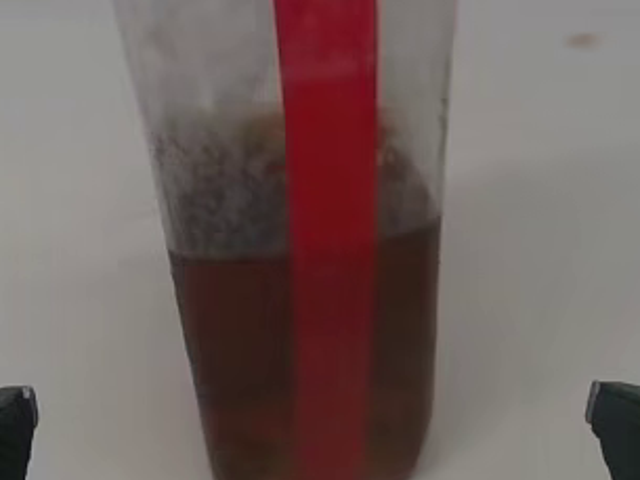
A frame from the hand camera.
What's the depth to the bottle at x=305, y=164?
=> approx. 12.3 centimetres
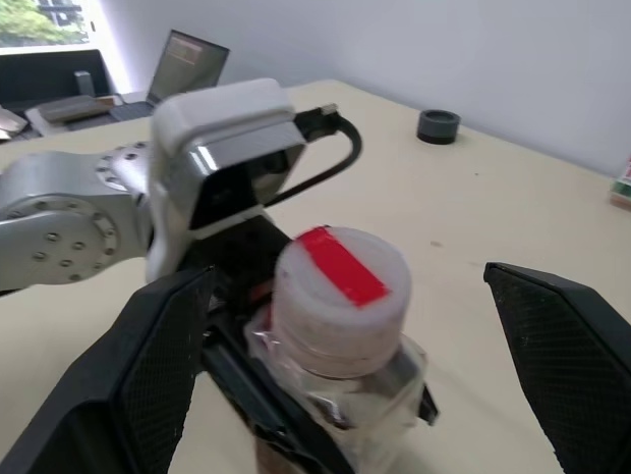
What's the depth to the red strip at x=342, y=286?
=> approx. 10.8 centimetres
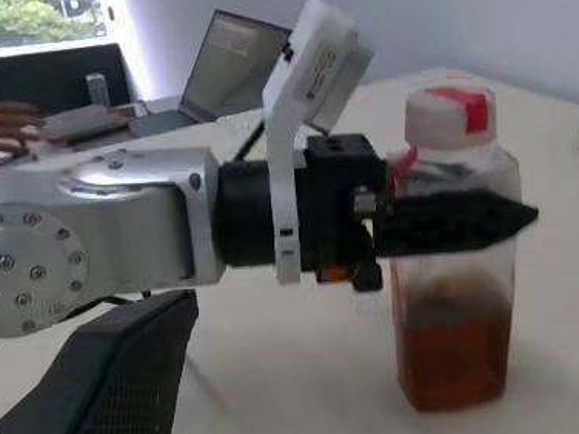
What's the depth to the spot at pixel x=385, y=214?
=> approx. 25.3 centimetres
